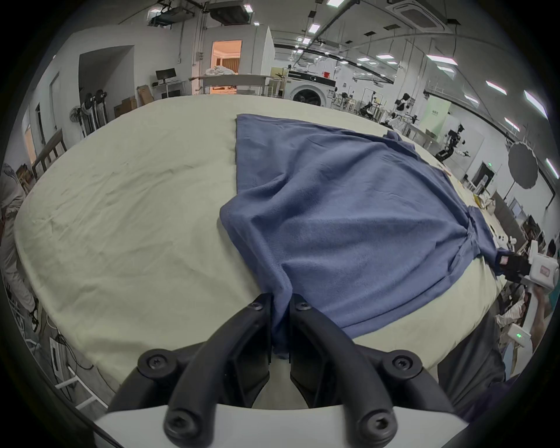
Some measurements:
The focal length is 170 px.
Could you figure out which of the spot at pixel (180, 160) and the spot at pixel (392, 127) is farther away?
spot at pixel (392, 127)
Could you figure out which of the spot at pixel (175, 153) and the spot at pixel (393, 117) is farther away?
spot at pixel (393, 117)
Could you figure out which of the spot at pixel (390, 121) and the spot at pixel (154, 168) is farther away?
spot at pixel (390, 121)
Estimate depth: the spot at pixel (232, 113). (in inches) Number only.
15.2
